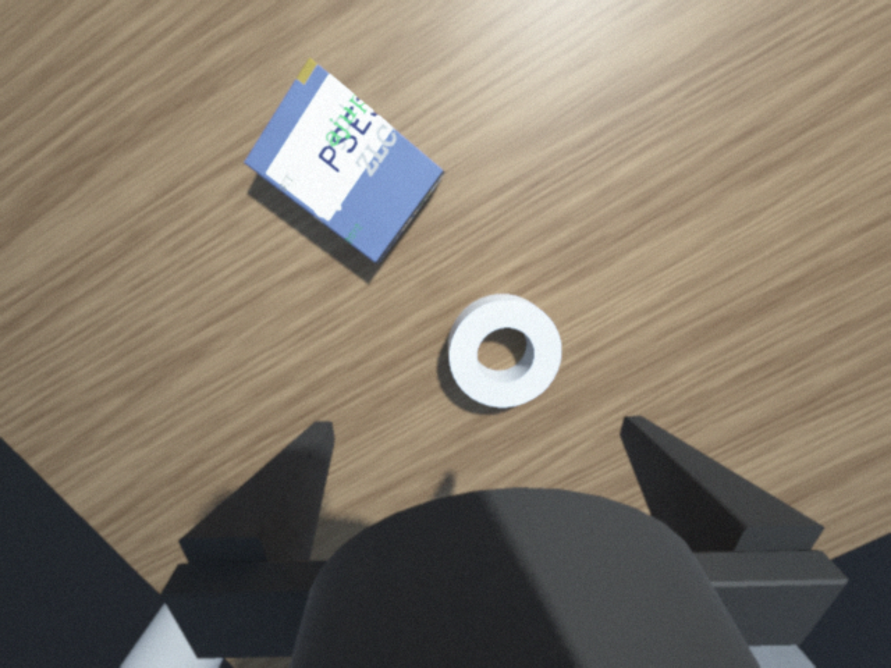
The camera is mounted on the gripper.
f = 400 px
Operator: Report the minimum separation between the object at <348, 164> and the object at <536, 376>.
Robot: 5.3 cm
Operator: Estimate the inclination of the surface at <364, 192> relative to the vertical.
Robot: 90 deg
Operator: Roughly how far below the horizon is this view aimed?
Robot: 75 deg
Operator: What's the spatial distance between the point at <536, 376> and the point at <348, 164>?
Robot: 14.5 cm
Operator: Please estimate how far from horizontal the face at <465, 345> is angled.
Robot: 0 deg
